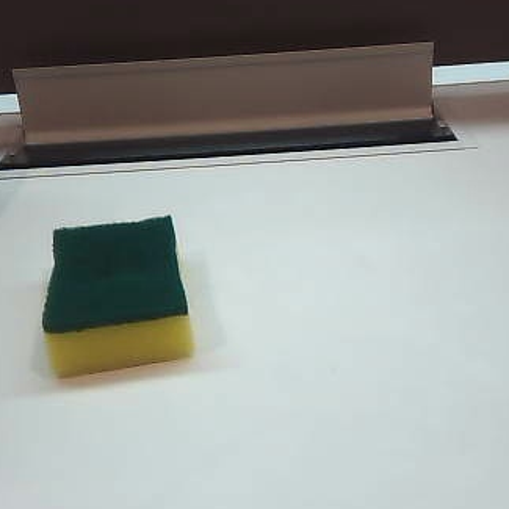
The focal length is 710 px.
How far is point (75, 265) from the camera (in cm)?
38.8
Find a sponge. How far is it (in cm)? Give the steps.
Pixel: (116, 304)
Edge pixels: (44, 305), (181, 284)
Size in the image = √((181 - 44)² + (305 - 284)²) = 139 px
Actual size ≈ 6.8 cm
Distance from the camera = focal length × actual size / size in the image = 710 × 6.8 / 139 = 34.7 cm
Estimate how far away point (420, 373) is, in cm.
33.9
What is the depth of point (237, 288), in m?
0.410
